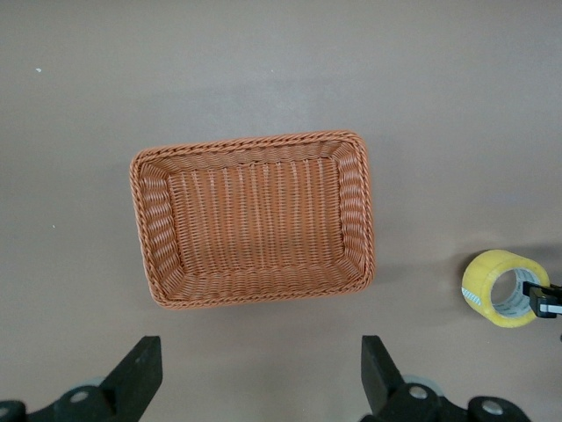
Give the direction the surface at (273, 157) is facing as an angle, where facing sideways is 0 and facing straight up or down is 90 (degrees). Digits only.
32
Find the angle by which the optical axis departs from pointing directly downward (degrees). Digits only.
9
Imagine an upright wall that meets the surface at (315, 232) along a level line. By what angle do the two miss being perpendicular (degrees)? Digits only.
0
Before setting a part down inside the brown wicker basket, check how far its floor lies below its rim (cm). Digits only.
6.3
